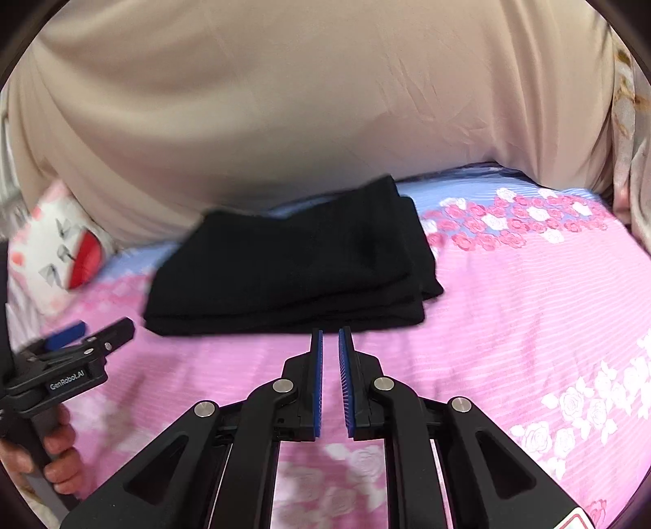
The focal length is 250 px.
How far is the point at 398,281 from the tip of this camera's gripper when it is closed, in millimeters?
99

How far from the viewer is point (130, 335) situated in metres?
0.126

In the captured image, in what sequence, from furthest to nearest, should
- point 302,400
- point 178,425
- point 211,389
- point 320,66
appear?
point 320,66
point 211,389
point 302,400
point 178,425

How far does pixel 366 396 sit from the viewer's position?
7.5cm

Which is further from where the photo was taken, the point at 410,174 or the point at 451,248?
the point at 410,174

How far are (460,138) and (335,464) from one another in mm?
460

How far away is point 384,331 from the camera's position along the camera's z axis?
21.5 cm

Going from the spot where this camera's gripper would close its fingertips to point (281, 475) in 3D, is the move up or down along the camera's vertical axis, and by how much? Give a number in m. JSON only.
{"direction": "down", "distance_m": 0.103}

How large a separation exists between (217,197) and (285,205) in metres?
0.131

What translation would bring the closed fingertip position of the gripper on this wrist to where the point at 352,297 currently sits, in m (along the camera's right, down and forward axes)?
(0.019, -0.014, 0.083)

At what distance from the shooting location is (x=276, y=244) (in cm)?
28.9

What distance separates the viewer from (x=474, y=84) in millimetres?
260

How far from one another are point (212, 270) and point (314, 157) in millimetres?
223

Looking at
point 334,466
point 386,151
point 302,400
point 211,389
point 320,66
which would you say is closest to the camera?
point 302,400

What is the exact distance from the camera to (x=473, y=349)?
178 mm

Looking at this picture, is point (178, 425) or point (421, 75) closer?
point (178, 425)

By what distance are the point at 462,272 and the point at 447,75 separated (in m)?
0.289

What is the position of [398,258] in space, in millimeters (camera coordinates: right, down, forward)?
(60, -11, 215)

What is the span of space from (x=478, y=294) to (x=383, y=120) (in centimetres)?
26.4

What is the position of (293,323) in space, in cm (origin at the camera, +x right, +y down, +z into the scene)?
(-3.4, 4.9, 22.9)

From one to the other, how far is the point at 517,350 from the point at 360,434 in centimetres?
17.6

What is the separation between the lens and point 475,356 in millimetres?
171

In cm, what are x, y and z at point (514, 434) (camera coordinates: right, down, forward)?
(12.6, 11.2, 10.8)

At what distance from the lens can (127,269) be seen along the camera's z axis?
50.1 centimetres

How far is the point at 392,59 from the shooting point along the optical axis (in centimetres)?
23.3

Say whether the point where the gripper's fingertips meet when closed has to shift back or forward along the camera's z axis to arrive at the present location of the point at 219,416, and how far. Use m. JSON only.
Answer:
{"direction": "back", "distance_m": 0.067}
